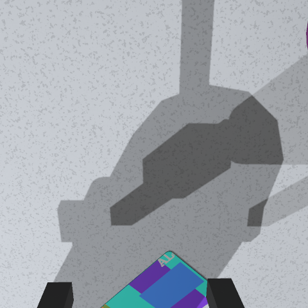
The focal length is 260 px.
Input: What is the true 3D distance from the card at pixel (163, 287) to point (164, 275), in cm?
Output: 1.1 cm
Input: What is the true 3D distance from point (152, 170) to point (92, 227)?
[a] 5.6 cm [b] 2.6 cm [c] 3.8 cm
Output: [a]
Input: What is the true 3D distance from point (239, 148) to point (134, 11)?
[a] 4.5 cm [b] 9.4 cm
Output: [b]
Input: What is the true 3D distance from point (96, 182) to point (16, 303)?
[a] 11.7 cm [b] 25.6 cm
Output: [a]
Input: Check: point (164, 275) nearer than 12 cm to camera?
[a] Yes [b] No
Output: [b]
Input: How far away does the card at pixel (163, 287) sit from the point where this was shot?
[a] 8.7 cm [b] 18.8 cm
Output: [b]
